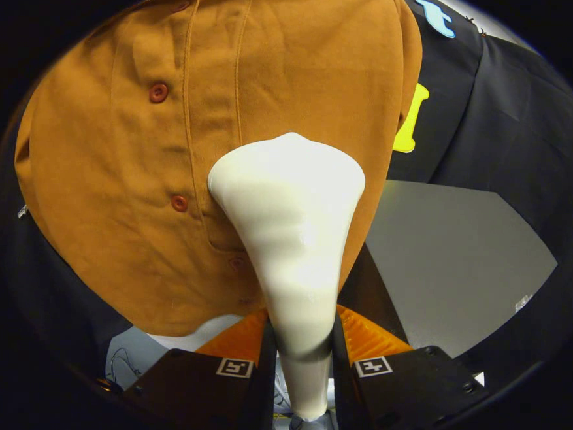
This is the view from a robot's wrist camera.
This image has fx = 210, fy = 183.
Quick one: depth of the brown shirt @ x=143, y=170?
Measured from the camera, the brown shirt @ x=143, y=170 is 134 mm away.
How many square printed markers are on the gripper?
Two
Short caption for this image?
Gripper holding a white object near a shirt
Pixel x=381, y=359 — depth?
Along the camera's viewing axis, pixel x=381, y=359 is 59 mm out.
Of pixel x=388, y=287 and the point @ x=291, y=235, which lies nearer to the camera?
Between pixel x=388, y=287 and the point @ x=291, y=235, the one more in the foreground is the point @ x=291, y=235.
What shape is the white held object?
It is wide and flared at the top and narrows toward the gripper.
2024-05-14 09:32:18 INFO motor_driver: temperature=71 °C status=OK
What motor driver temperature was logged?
The logged motor driver temperature was 71 °C.
